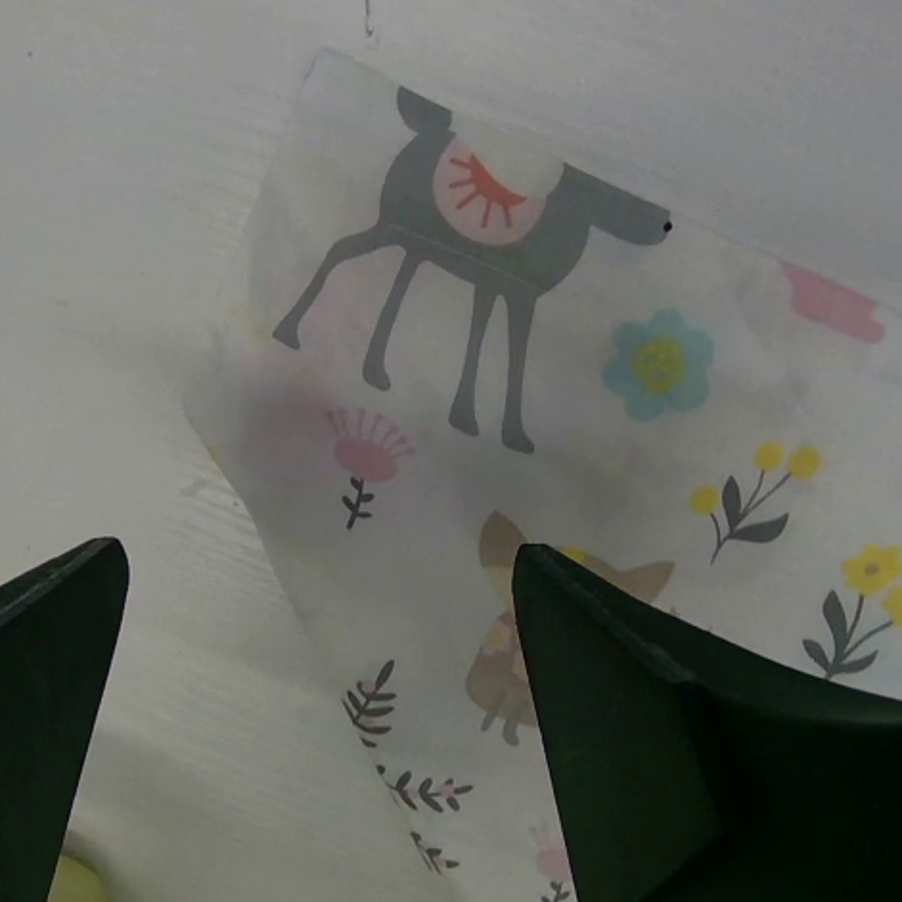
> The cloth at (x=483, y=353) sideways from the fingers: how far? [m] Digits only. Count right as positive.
0.039
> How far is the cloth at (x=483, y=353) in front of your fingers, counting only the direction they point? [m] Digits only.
0.060
